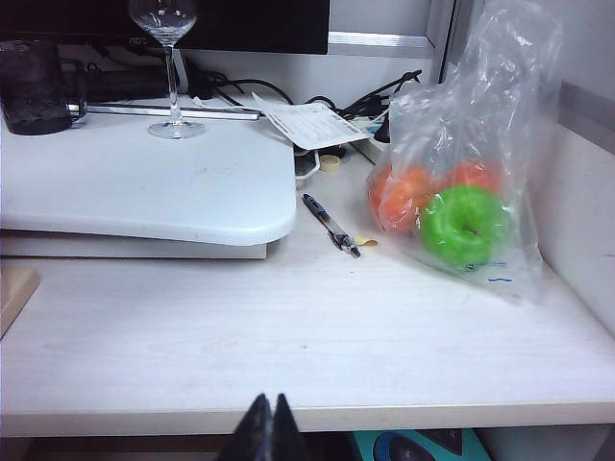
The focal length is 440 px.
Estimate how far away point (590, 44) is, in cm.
39.6
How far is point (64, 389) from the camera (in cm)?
28.6
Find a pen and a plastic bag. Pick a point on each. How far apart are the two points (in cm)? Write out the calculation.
Pen: pixel (332, 224), depth ≈ 49.3 cm
Plastic bag: pixel (471, 144), depth ≈ 40.3 cm
Gap in the image plane ≈ 14.4 cm
Depth gap = 49.3 − 40.3 = 9.0 cm
Straight-line distance = √(gap in the image plane² + depth gap²) = √(14.4² + 9.0²) = 17.0 cm
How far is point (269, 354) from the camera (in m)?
0.322
